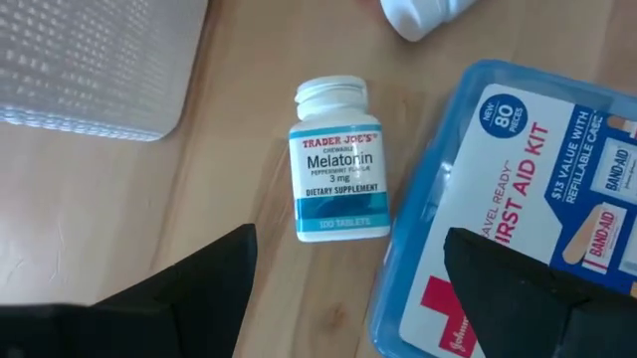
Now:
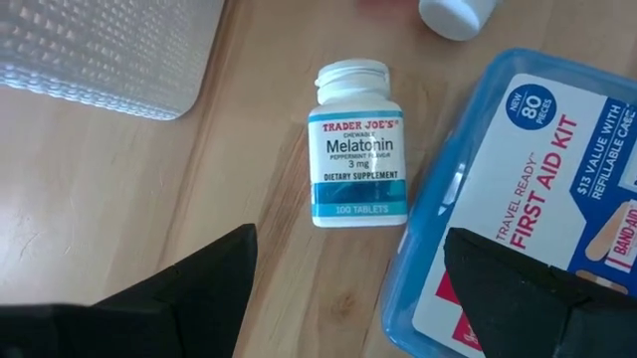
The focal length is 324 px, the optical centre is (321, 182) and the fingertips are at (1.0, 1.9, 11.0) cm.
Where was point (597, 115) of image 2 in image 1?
[567, 122]
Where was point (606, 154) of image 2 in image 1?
[577, 159]
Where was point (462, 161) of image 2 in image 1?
[441, 171]
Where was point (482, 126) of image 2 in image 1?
[458, 136]
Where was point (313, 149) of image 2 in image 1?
[294, 165]
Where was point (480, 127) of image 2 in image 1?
[456, 137]
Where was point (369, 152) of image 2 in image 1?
[349, 166]
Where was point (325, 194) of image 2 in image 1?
[308, 209]
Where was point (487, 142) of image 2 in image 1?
[463, 151]
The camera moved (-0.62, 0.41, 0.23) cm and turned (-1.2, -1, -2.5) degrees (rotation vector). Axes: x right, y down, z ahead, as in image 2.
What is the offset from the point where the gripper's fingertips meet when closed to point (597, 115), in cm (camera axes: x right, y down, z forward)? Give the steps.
In image 1: (567, 122)
Lens distortion: small, but the point shifts too little to triangulate reliably
Estimated depth ≈ 14.2 cm
Right of the camera ≈ 12.3 cm
Down from the camera ≈ -3.0 cm
Offset = (right, down, depth) − fingertips = (12.3, -3.0, 14.2) − (1.0, 1.9, 11.0) = (11.3, -4.9, 3.2) cm
Would the fingertips close on that exact spot? no
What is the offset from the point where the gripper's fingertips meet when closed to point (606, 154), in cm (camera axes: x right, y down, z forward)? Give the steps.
In image 1: (577, 159)
Lens distortion: small
Without the rotation = (577, 159) rotated by (1.2, 1, 2.5) degrees = (588, 163)
Parallax in x = 588 − 606 = -18 px
Pixels from centre = 588 − 321 = 267 px
Depth = (focal length × move right − pixels from centre × move ahead) ÷ parallax = (324 × (-0.62) − 267 × 0.23) ÷ (-18) = (-200.88 − 61.41) ÷ (-18) = -262.29 ÷ (-18) = 14.6 cm
Right of the camera ≈ 13.1 cm
Down from the camera ≈ -1.3 cm
Offset = (right, down, depth) − fingertips = (13.1, -1.3, 14.6) − (1.0, 1.9, 11.0) = (12.1, -3.2, 3.6) cm
Would the fingertips close on that exact spot? no
